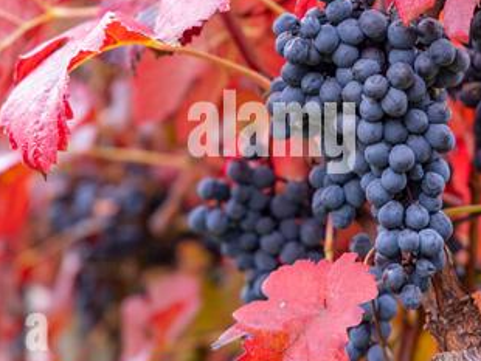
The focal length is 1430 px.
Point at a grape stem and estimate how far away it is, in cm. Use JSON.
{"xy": [214, 61], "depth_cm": 73.9}
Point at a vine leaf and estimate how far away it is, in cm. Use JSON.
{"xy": [17, 3], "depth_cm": 84.7}
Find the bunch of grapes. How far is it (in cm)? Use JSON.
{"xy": [384, 127], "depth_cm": 66.8}
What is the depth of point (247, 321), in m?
0.675
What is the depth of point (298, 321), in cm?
67.9
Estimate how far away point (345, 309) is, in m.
0.669
